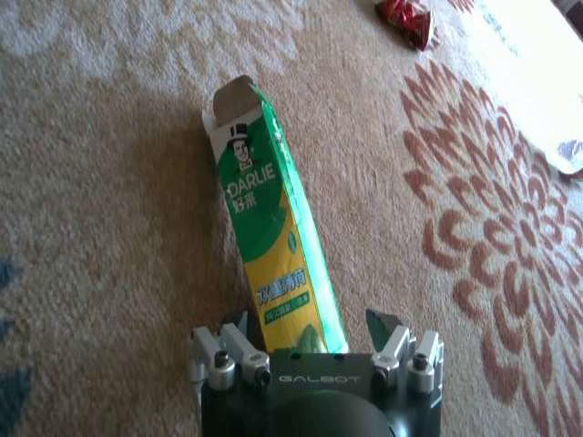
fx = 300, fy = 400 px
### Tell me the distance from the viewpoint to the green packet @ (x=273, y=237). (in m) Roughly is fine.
0.21 m

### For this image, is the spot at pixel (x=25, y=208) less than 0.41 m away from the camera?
yes

